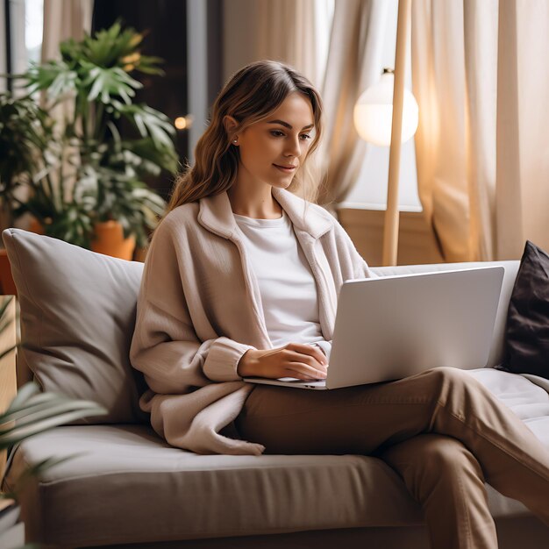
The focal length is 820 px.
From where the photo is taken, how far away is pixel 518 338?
222 centimetres

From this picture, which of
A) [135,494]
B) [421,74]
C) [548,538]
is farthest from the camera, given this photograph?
[421,74]

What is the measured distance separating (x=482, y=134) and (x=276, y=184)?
4.42 feet

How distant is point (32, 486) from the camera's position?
1474 millimetres

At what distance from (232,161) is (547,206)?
135 centimetres

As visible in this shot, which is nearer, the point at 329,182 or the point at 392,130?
the point at 392,130

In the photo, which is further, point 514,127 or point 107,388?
point 514,127

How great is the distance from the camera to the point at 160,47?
215 inches

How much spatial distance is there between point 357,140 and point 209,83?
172cm

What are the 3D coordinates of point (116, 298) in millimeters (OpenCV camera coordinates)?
(-371, 57, 1919)

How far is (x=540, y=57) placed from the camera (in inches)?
110

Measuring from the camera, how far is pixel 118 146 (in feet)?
16.3

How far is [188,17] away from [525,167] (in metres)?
3.17

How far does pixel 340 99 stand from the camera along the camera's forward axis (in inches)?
155

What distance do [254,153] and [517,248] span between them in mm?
1315

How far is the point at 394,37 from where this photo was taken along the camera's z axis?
397 cm

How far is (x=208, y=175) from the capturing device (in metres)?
1.99

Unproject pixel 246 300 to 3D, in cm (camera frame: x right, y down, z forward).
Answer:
(-6, 6, 181)

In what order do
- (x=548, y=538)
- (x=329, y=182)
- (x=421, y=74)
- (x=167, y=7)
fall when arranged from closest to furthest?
(x=548, y=538), (x=421, y=74), (x=329, y=182), (x=167, y=7)

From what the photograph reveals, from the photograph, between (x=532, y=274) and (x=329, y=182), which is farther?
(x=329, y=182)

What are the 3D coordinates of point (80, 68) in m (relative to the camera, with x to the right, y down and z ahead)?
(-1.14, -1.21, 4.82)

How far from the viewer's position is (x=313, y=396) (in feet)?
5.35

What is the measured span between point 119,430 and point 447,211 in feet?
6.18
